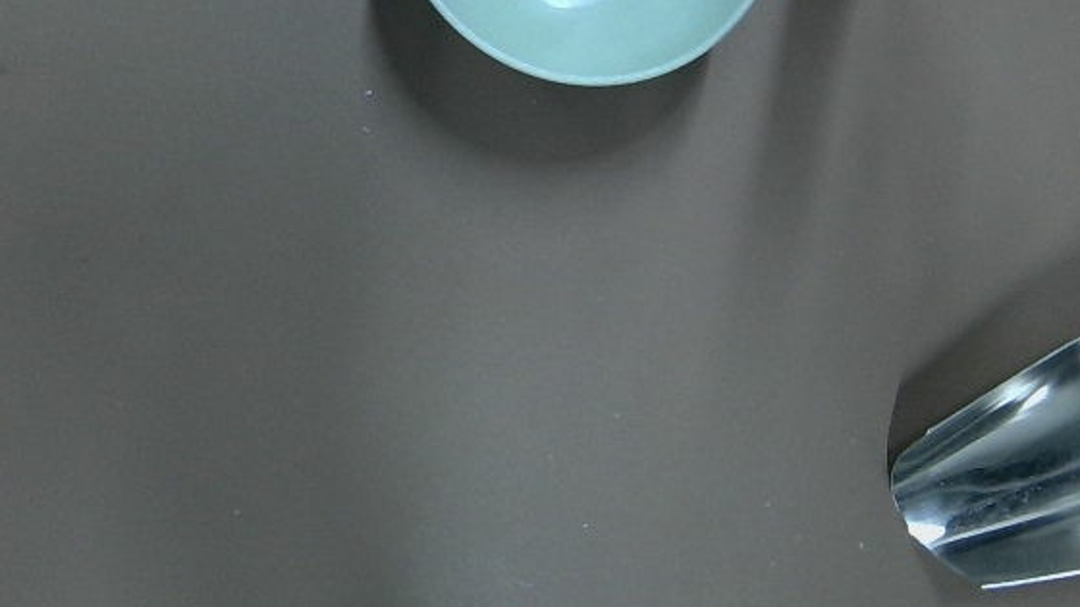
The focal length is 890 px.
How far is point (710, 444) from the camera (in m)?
0.359
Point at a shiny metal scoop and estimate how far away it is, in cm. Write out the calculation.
Location: (1050, 480)
Endpoints: (1031, 367), (1069, 575)
Apparent span = √((1069 − 1031)² + (575 − 367)²) = 211 px
Physical span ≈ 8.6 cm
Depth = focal length × physical span ÷ apparent span = 890 × 8.6 ÷ 211 = 36.3 cm
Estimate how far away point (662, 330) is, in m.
0.357
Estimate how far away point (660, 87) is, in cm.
36.0
